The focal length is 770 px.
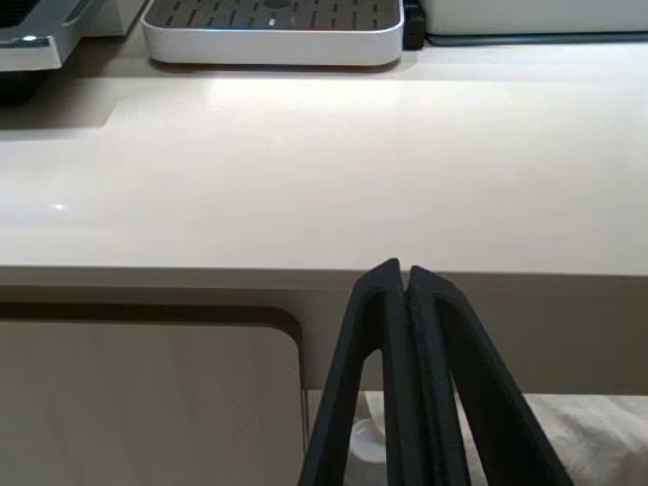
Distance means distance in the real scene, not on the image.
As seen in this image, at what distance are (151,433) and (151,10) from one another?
0.315m

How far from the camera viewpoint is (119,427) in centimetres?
47.6

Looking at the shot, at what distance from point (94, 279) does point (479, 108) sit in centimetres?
28.2

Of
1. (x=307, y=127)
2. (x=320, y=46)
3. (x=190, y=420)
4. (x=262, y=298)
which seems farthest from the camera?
(x=320, y=46)

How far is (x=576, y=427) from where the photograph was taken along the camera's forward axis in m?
0.713

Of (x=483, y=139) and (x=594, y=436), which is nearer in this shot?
(x=483, y=139)

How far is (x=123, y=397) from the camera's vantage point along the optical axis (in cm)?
45.7

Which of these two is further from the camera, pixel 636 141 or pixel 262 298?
pixel 636 141

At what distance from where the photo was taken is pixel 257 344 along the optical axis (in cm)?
42.2

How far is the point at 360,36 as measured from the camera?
0.564 metres

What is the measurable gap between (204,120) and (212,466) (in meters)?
0.229

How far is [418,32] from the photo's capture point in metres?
0.608

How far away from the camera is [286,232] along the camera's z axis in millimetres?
426

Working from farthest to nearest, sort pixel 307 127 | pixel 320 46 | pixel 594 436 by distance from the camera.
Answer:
pixel 594 436 → pixel 320 46 → pixel 307 127

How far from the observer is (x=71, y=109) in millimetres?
538

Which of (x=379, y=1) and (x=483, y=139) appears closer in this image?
(x=483, y=139)

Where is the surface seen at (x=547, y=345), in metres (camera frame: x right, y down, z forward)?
(0.126, 0.058, 0.426)

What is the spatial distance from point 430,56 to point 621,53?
0.146 meters

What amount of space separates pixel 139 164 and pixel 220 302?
0.397 ft

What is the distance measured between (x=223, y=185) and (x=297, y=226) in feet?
0.201

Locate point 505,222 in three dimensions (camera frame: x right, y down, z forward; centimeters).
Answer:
(10.1, -1.1, 43.1)

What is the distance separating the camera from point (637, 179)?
464mm

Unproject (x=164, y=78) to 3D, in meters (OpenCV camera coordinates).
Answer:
(-0.115, -0.117, 0.571)
